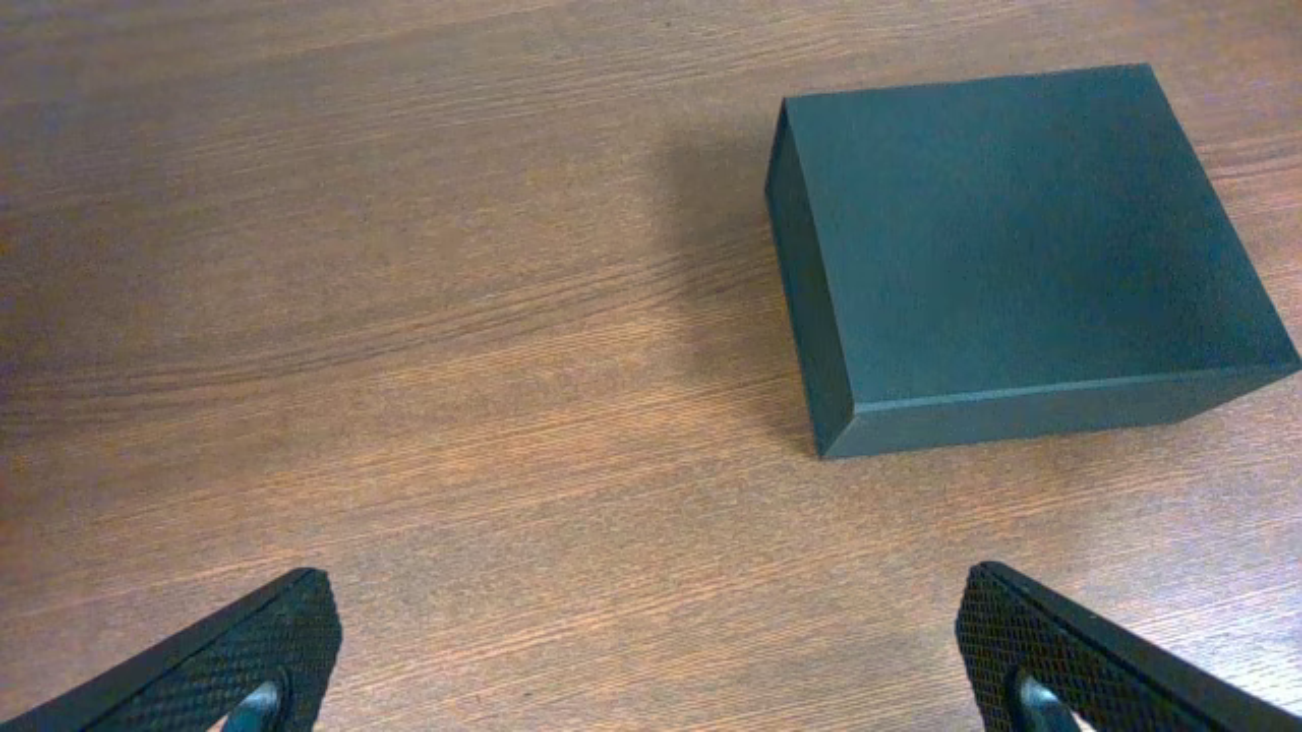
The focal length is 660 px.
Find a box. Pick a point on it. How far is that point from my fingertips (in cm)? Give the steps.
Where the fingertips would meet: pixel (646, 601), depth ≈ 9.5 cm
Box: pixel (1028, 301), depth ≈ 30.5 cm
Forward = object depth - fingertip depth = 30.5 - 9.5 = 21.0 cm
Right of the fingertips ≈ 17.5 cm
Down from the fingertips ≈ -6.4 cm
Total distance = sqrt(forward^2 + right^2 + down^2) = sqrt(21.0^2 + 17.5^2 + (-6.4)^2) = 28.1 cm
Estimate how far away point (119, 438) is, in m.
0.379
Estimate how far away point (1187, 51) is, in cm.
47.0
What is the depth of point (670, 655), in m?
0.329
